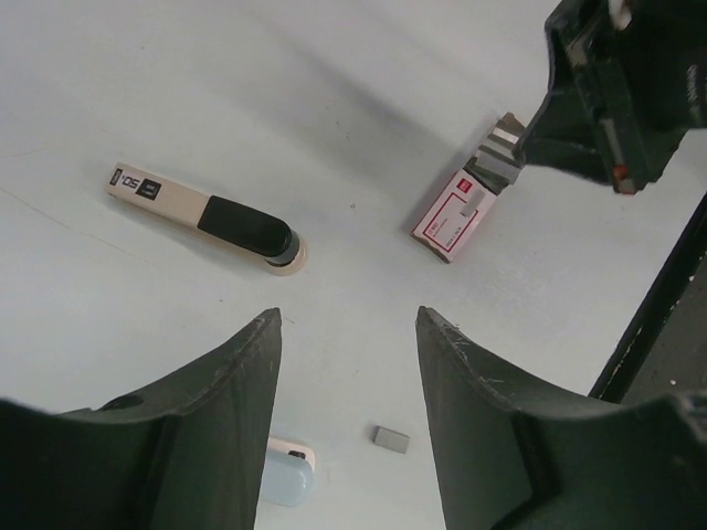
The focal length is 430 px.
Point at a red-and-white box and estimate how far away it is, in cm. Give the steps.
Pixel: (447, 225)
Opposite edges: (431, 247), (480, 183)
Span in pixels = sqrt((480 - 431)^2 + (247 - 183)^2) = 81 px
Real span ≈ 6.6 cm
Depth = focal length * real span / span in pixels = 430 * 6.6 / 81 = 35.0 cm
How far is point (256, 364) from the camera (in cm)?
10.8
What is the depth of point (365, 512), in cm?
33.1
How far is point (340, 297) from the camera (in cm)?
34.6
